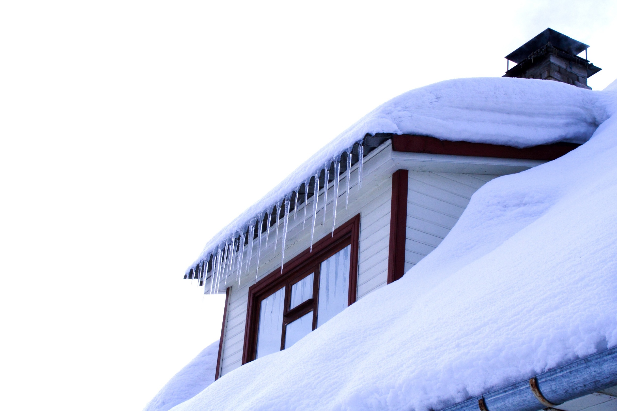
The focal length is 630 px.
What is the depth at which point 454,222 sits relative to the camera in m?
5.46

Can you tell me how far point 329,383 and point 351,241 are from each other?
2.97 meters

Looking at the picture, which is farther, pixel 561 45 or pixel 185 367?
pixel 561 45

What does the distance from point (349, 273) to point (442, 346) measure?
323 centimetres

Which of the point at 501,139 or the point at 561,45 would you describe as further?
the point at 561,45

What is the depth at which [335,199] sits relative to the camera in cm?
574

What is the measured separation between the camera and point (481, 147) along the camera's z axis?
5480 mm

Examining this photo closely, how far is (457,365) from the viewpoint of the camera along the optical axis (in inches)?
86.3

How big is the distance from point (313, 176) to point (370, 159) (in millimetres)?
547

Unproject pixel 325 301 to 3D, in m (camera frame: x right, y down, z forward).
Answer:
(0.16, 0.91, 6.00)

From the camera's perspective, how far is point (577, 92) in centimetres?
601

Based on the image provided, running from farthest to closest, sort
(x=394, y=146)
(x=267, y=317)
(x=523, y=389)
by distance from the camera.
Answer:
(x=267, y=317) > (x=394, y=146) > (x=523, y=389)

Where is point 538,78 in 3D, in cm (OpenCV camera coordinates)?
(349, -192, 959)

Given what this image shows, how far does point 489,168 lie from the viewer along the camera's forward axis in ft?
18.6

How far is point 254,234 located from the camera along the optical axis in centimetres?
701

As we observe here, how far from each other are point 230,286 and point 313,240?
73.0 inches

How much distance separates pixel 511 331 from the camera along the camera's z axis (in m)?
2.14

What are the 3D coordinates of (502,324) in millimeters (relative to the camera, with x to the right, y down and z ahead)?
(686, 420, 2230)

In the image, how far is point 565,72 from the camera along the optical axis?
31.5 feet

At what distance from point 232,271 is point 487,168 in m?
3.22

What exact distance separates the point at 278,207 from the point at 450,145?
1.71 m

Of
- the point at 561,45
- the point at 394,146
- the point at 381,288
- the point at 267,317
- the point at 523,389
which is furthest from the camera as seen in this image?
the point at 561,45

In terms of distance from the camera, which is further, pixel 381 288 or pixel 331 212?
pixel 331 212
